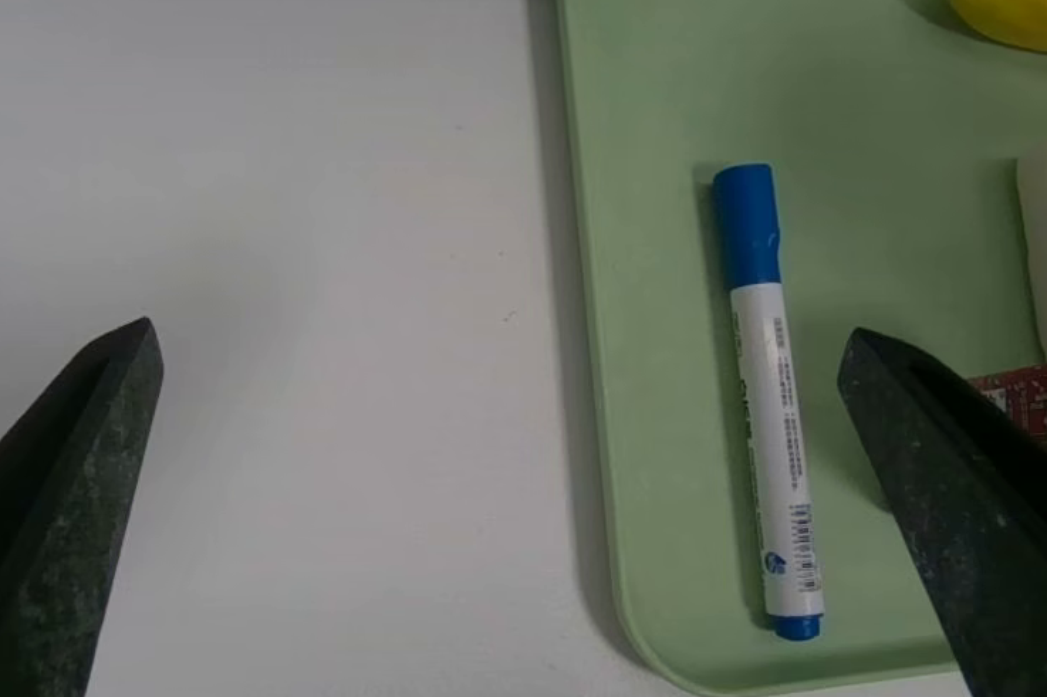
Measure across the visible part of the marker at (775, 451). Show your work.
Actual span: about 14.4 cm
Edge pixels: (740, 165), (799, 639)
Span in the image = sqrt((799 - 740)^2 + (639 - 165)^2) = 478 px
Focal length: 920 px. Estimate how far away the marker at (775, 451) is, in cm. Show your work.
Distance from the camera = focal length * actual span / span in the image = 920 * 14.4 / 478 = 27.7 cm
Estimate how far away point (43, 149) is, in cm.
26.4
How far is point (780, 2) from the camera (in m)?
0.312
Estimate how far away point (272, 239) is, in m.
0.272
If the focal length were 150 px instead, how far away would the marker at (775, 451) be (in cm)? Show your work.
Distance from the camera = focal length * actual span / span in the image = 150 * 14.4 / 478 = 4.5 cm
